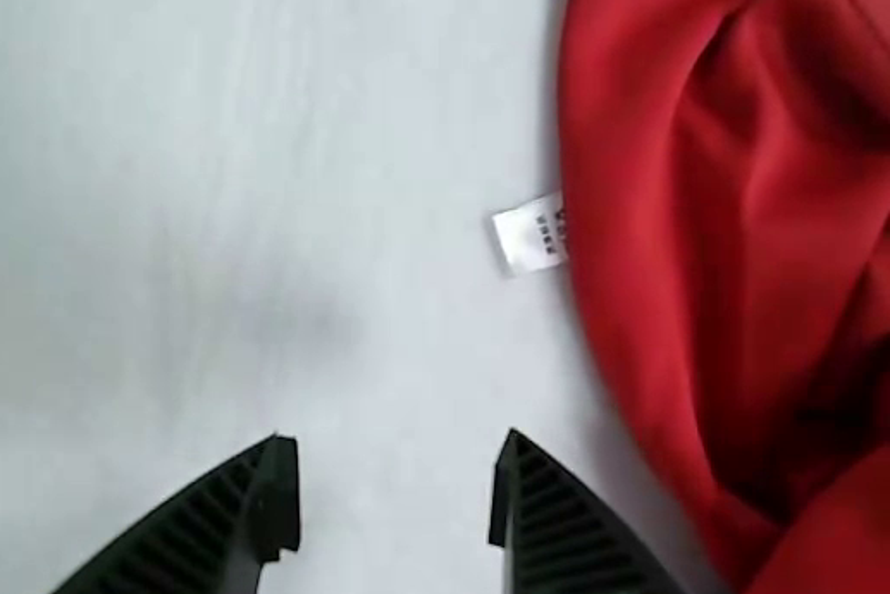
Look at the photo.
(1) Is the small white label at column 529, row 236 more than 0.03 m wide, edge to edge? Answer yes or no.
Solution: No.
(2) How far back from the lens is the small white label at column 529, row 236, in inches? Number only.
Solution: 7.0
